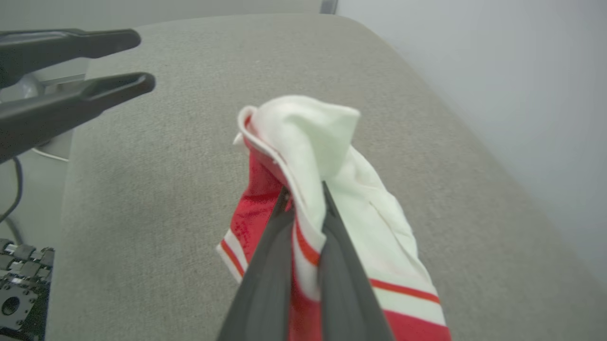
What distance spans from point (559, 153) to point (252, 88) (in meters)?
0.50

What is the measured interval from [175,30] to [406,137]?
0.40m

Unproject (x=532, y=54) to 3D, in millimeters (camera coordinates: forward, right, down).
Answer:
(368, 386, -192)

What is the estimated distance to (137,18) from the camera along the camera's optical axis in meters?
0.66

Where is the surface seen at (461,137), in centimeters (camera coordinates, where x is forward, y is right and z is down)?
(31.7, 22.1, -4.2)

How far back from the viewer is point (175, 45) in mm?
343

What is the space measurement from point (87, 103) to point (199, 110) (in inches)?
6.61

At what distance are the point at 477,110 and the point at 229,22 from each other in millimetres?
521

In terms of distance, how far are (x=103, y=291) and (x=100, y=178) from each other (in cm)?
10.9

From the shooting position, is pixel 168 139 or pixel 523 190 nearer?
pixel 168 139

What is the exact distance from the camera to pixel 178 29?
37.4 centimetres

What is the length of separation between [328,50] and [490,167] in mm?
294

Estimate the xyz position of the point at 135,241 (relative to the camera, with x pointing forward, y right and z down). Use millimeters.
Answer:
(191, -141, 62)

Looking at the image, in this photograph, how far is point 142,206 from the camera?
206 mm

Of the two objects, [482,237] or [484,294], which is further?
[482,237]

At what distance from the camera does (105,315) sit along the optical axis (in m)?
0.17

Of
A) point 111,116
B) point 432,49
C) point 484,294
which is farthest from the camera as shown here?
point 432,49

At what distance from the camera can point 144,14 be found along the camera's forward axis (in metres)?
0.66

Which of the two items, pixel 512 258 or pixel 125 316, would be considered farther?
pixel 512 258

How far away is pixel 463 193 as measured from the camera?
0.25m

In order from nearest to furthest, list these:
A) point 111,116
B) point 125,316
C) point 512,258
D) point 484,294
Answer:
point 125,316, point 484,294, point 512,258, point 111,116

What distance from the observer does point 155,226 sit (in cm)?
19.7

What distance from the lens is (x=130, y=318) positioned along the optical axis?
0.16m
